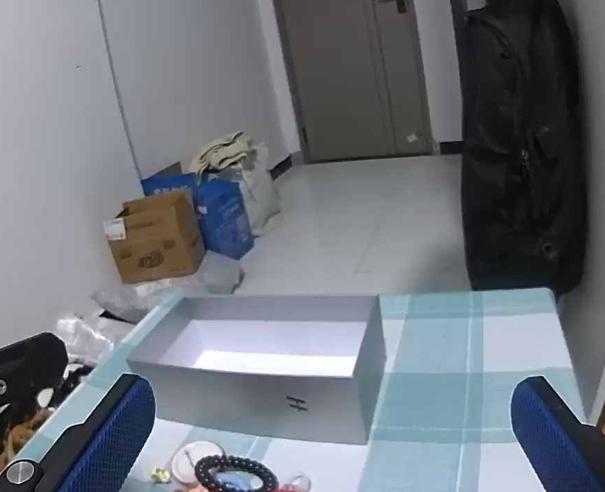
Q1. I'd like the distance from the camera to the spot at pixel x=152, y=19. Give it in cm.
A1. Its depth is about 148.9 centimeters.

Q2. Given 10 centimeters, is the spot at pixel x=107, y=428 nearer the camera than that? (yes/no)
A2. Yes

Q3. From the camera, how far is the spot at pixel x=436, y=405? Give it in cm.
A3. Somewhere near 28.2 centimeters.

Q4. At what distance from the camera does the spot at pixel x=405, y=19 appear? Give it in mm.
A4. Approximately 2170 millimeters.

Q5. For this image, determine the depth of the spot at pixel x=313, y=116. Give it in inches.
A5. Roughly 104.0 inches.

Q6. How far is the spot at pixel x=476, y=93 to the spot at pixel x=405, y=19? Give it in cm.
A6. Best guess: 208.1 centimeters.

